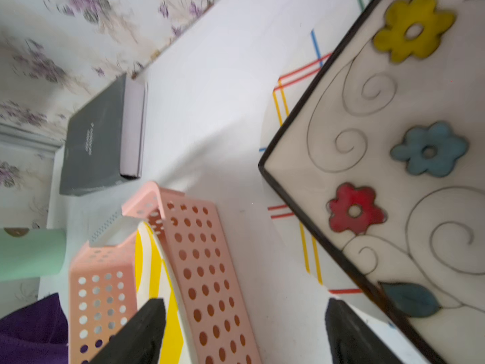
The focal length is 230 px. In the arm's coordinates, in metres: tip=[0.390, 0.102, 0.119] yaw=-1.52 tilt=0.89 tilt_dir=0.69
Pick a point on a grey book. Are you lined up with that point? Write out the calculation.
Grey book: pixel (103, 145)
Going straight down, the gripper lands at: (323, 275)
Error right in the picture ≈ -0.365 m
Error up in the picture ≈ 0.172 m
Picture right, in the arm's axes = (cos(yaw), sin(yaw)) = (cos(-1.52), sin(-1.52)) = (0.051, -0.999)
Picture up, in the arm's axes = (-sin(yaw), cos(yaw)) = (0.999, 0.051)
Move = error right · picture right + error up · picture up = -0.365 · (0.051, -0.999) + 0.172 · (0.999, 0.051) = (0.153, 0.373) m
New position = tip + move = (0.390, 0.102) + (0.153, 0.373) = (0.543, 0.475) m
Distance to move = √(0.153² + 0.373²) = 0.403 m
Lined up (within 0.02 m)? 0.403 ≥ 0.02, so no
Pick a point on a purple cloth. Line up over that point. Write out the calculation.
Purple cloth: pixel (18, 348)
Going straight down, the gripper lands at: (323, 275)
Error right in the picture ≈ -0.321 m
Error up in the picture ≈ -0.093 m
Picture right, in the arm's axes = (cos(yaw), sin(yaw)) = (cos(-1.52), sin(-1.52)) = (0.051, -0.999)
Picture up, in the arm's axes = (-sin(yaw), cos(yaw)) = (0.999, 0.051)
Move = error right · picture right + error up · picture up = -0.321 · (0.051, -0.999) + (-0.093) · (0.999, 0.051) = (-0.109, 0.316) m
New position = tip + move = (0.390, 0.102) + (-0.109, 0.316) = (0.281, 0.418) m
Distance to move = √((-0.109)² + 0.316²) = 0.334 m
Lined up before the move (within 0.02 m)? 0.334 ≥ 0.02, so no
